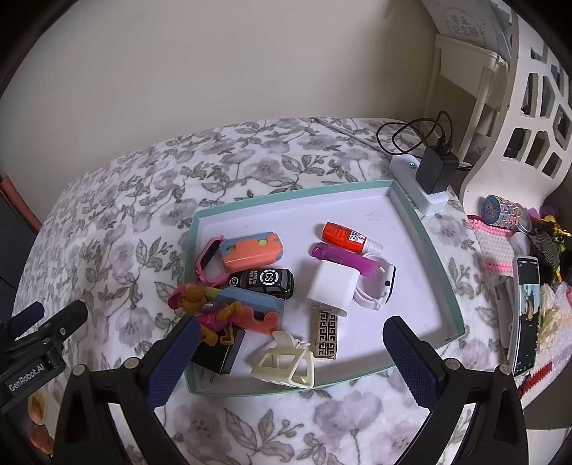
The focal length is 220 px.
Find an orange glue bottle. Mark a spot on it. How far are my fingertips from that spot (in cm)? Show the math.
Where the fingertips would meet: pixel (291, 312), depth ~ 12.9 cm
Orange glue bottle: pixel (340, 236), depth ~ 25.3 cm
Forward = object depth - fingertip depth = 25.3 - 12.9 = 12.4 cm
Right of the fingertips ~ 5.8 cm
Down from the fingertips ~ -5.5 cm
Distance = sqrt(forward**2 + right**2 + down**2) = sqrt(12.4**2 + 5.8**2 + (-5.5)**2) = 14.8 cm
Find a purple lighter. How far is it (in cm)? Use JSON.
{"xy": [368, 268], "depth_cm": 21.2}
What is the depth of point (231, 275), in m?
0.243
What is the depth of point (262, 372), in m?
0.174
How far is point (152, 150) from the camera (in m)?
0.478
